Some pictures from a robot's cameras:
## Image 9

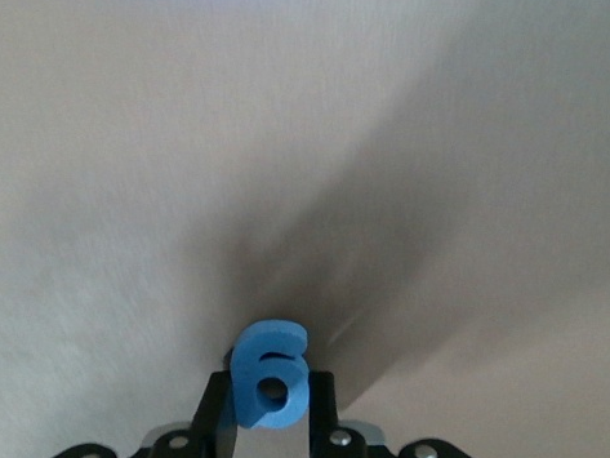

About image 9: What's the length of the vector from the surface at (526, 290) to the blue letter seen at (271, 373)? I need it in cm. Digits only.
8.3
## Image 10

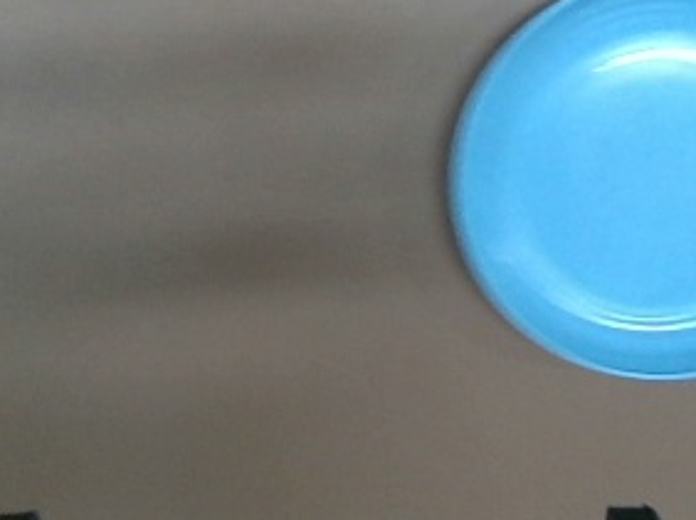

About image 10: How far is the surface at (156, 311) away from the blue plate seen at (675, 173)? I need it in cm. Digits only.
27.5
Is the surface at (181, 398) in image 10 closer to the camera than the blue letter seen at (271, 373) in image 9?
Nope
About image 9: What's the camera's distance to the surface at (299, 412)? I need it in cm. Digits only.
15.3
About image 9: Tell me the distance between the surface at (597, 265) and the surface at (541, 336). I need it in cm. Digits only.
2.8
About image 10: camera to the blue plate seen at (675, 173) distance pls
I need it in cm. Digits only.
45.1
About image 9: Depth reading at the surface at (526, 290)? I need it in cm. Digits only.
15.6
